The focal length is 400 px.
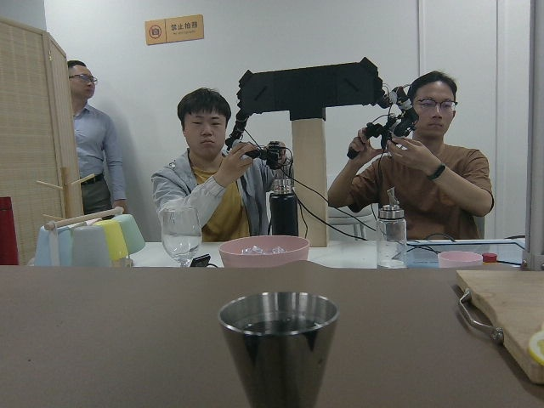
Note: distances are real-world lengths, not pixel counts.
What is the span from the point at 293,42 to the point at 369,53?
45.9 cm

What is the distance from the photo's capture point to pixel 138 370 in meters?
0.338

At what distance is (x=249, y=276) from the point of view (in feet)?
1.934

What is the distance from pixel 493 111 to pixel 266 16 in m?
1.446

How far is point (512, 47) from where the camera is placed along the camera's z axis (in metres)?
2.186

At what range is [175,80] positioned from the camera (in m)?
2.560

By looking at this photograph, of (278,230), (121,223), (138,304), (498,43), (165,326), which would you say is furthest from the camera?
(498,43)

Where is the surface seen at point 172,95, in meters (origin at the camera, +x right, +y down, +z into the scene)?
(-0.653, -0.721, 2.575)

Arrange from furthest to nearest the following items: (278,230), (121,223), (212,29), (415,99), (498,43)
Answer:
(212,29) → (498,43) → (415,99) → (278,230) → (121,223)

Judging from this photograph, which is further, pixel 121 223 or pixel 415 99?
pixel 415 99

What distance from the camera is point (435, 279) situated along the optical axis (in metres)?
0.536

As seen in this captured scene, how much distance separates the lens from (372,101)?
1.140 meters

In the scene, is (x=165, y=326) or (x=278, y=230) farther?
(x=278, y=230)

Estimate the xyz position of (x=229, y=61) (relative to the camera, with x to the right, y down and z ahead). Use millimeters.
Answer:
(-268, -911, 2488)

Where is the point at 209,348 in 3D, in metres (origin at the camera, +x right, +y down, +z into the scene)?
(-0.059, 0.133, 0.372)

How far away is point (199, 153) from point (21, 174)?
2.827ft

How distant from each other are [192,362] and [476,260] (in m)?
0.569

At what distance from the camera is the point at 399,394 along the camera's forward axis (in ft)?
0.934

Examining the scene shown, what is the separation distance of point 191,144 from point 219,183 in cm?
25.3

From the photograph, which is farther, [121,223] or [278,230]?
[278,230]

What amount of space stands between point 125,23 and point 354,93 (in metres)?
2.064

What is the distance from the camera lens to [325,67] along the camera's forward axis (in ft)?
3.752

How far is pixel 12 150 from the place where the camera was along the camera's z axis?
1.679m
